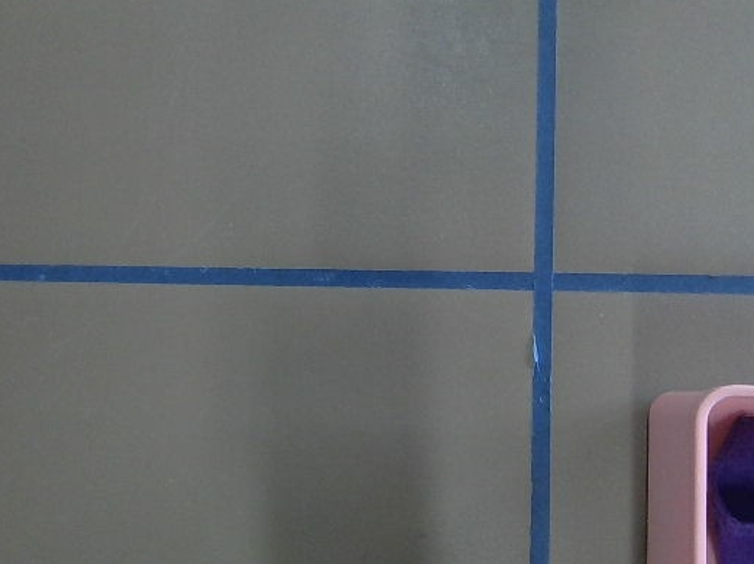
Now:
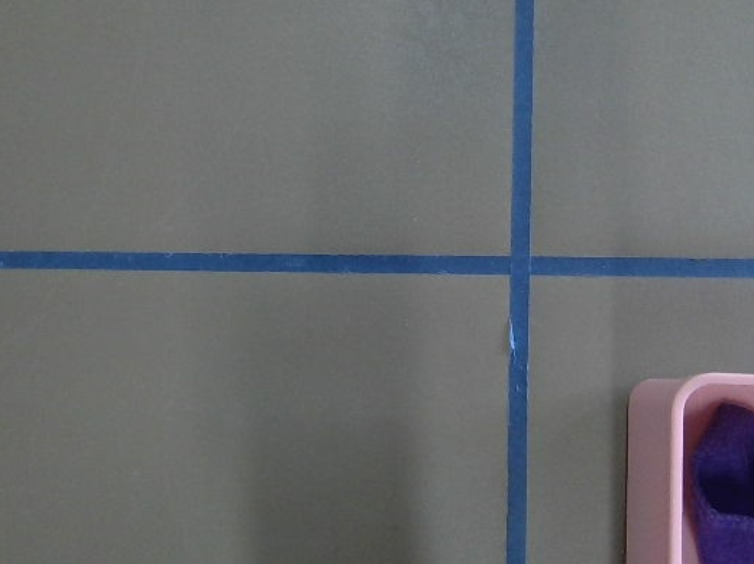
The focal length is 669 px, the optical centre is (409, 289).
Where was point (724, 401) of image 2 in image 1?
[743, 413]
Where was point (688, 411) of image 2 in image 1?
[710, 422]
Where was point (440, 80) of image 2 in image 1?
[466, 103]
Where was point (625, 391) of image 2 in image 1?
[646, 403]
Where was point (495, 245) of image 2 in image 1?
[519, 261]
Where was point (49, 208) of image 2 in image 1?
[89, 224]
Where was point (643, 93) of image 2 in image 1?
[661, 116]
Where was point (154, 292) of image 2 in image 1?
[189, 306]
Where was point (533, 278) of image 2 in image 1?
[556, 293]
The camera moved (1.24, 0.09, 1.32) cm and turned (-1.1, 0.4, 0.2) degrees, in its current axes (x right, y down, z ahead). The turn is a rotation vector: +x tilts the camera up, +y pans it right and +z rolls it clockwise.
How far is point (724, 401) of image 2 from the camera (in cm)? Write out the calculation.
In image 1: (743, 413)
Lens distortion: small
With the camera's turn undone = (743, 413) rotated by (1.1, -0.4, -0.2) degrees = (736, 398)
Parallax in x = 736 - 724 = 12 px
Pixels from centre = 736 - 409 = 327 px
Depth = (focal length · move right - pixels from centre · move ahead) / parallax = (669 · 1.24 - 327 · 1.32) / 12 = (829.56 - 431.64) / 12 = 397.92 / 12 = 33.2 cm
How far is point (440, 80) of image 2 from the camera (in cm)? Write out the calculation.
In image 1: (466, 103)
Lens distortion: small
With the camera's turn undone = (466, 103) rotated by (1.1, -0.4, -0.2) degrees = (461, 89)
Parallax in x = 461 - 440 = 21 px
Pixels from centre = 461 - 409 = 52 px
Depth = (focal length · move right - pixels from centre · move ahead) / parallax = (669 · 1.24 - 52 · 1.32) / 21 = (829.56 - 68.64) / 21 = 760.92 / 21 = 36.2 cm
